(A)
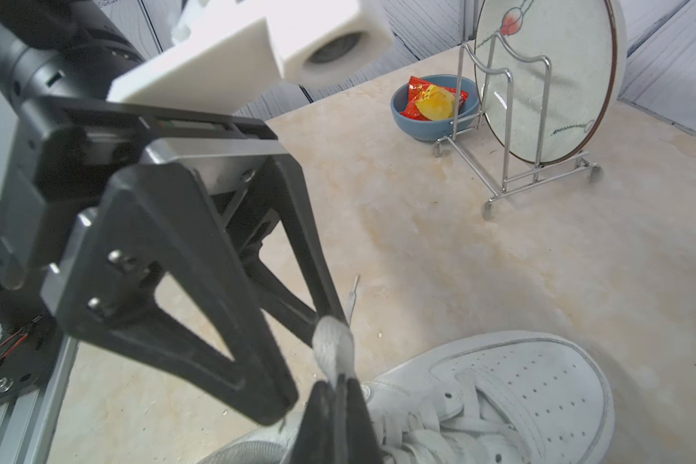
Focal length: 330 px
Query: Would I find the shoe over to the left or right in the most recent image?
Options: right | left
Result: right
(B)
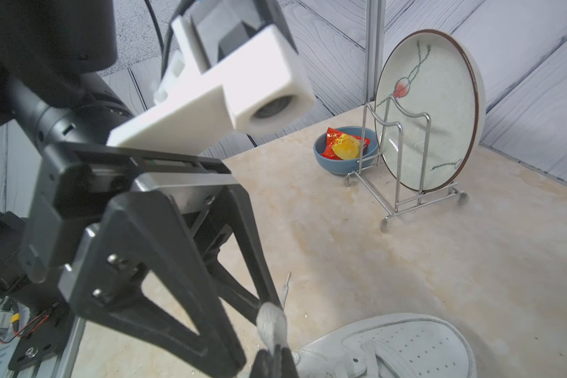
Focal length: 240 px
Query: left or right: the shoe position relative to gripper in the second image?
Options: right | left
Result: right
